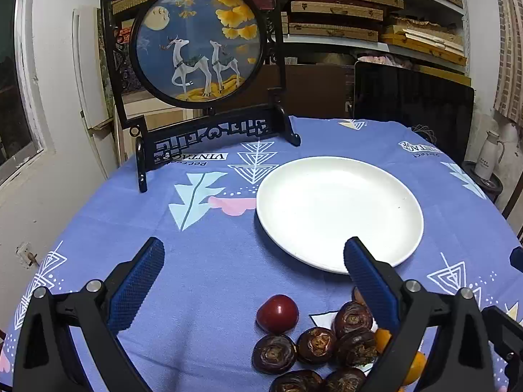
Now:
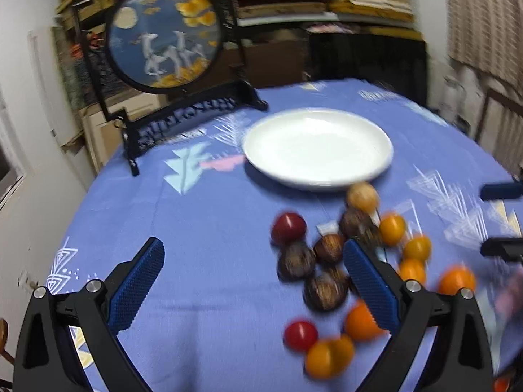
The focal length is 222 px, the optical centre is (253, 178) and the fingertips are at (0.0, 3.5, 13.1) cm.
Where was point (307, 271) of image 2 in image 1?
[281, 365]
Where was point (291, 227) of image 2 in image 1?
[280, 315]
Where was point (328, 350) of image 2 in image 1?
out of view
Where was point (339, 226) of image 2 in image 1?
[335, 323]
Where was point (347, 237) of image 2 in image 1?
[338, 341]
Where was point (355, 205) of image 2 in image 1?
[360, 300]
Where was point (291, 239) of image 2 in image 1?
[276, 329]
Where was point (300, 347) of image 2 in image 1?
out of view
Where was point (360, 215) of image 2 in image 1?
[361, 320]
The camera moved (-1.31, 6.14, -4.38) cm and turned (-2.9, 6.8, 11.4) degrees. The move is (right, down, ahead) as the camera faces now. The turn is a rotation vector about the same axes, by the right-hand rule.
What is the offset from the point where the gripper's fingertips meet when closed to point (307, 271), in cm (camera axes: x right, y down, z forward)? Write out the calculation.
Same point in image 1: (281, 365)
Lens distortion: too large to triangulate
Depth by eye ≈ 19.6 cm
Right of the camera ≈ 5.2 cm
Down from the camera ≈ 9.0 cm
Offset = (right, down, depth) − fingertips = (5.2, 9.0, 19.6) − (0.0, 3.5, 13.1) = (5.2, 5.5, 6.5) cm
Between the fingers? no
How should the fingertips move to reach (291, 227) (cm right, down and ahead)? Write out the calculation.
Same point in image 1: (280, 315)
Lens distortion: too large to triangulate
Depth by eye ≈ 22.6 cm
Right of the camera ≈ 4.0 cm
Down from the camera ≈ 5.1 cm
Offset = (right, down, depth) − fingertips = (4.0, 5.1, 22.6) − (0.0, 3.5, 13.1) = (4.0, 1.6, 9.5) cm
Between the fingers? no
